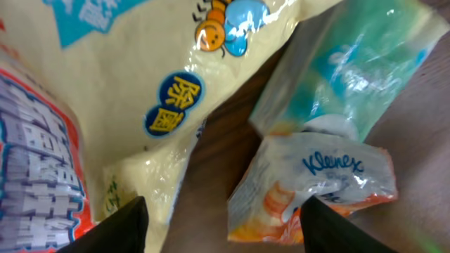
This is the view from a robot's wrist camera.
The left/right displacement of the packet at <306, 164> relative to the tool tip is 3 cm right.
To line the gripper up with the packet at <306, 164> in its own frame, it must move 2 cm up.
